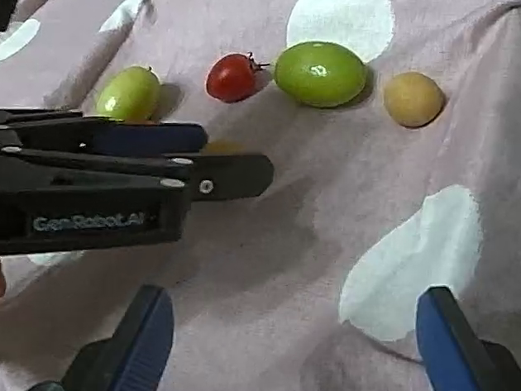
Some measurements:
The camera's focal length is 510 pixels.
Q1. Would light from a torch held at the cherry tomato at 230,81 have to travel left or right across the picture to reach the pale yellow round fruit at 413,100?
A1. right

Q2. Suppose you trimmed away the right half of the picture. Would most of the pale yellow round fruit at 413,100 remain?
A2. no

